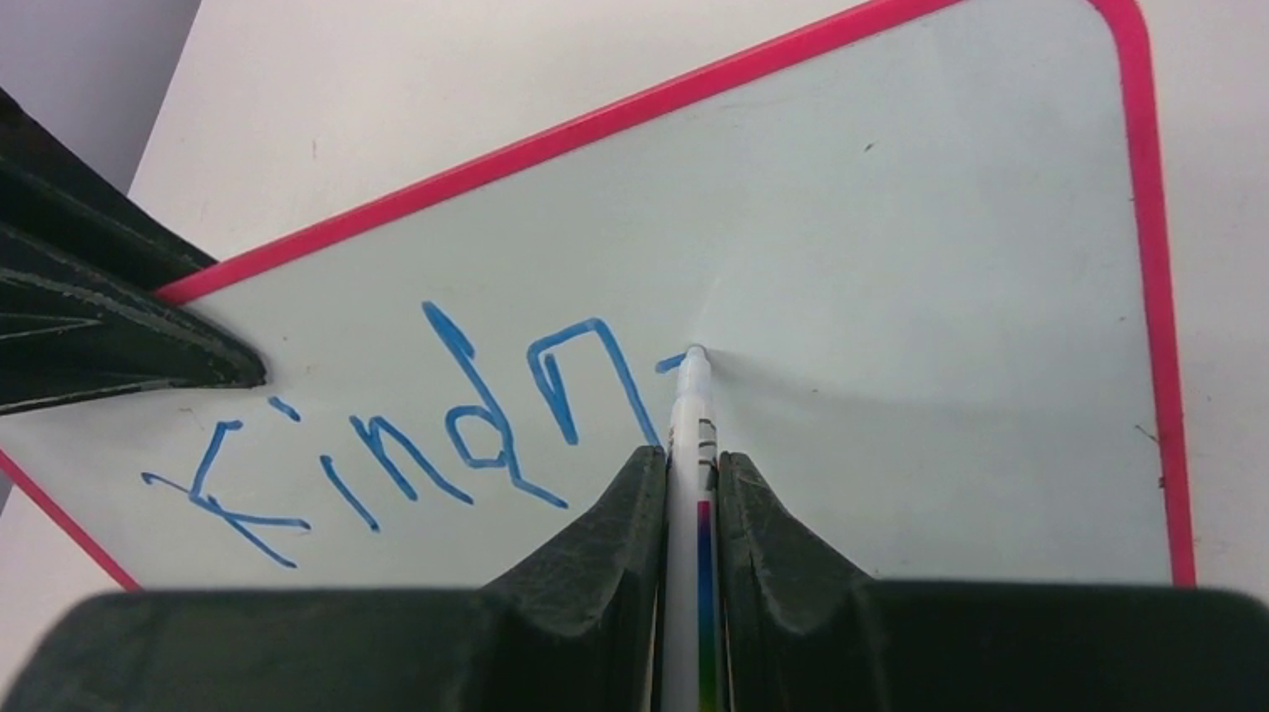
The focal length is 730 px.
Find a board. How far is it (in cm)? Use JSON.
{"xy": [860, 210], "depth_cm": 16.6}
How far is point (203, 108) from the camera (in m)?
0.57
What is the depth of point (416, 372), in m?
0.20
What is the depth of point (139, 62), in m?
0.62
